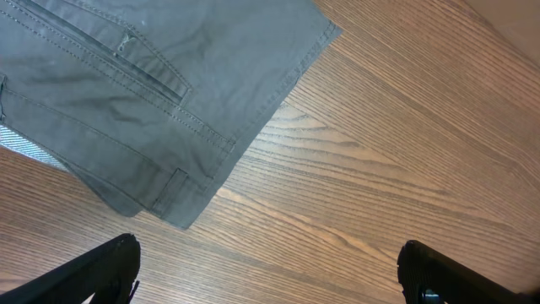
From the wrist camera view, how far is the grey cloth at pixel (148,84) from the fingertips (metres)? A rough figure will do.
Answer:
About 0.19 metres
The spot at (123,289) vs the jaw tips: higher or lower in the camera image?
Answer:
Lower
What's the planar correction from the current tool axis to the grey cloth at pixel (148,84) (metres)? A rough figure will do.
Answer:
Left: 0.10 metres, then up: 0.02 metres
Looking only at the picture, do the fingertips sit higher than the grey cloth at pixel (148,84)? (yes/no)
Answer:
No
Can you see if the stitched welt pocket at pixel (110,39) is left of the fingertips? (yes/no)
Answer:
Yes
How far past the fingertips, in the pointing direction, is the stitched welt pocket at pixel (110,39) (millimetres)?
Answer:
About 164 millimetres
